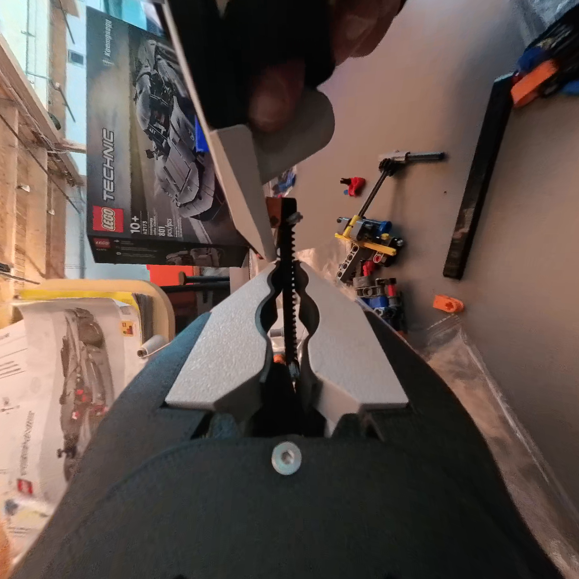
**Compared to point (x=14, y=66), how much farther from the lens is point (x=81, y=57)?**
1.541m

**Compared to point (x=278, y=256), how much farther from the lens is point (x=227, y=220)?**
0.345m

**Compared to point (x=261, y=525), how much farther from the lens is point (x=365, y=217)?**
0.161m

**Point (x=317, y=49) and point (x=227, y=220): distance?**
0.408m

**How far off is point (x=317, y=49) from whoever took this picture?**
0.092m

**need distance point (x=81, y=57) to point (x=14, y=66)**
2.242m

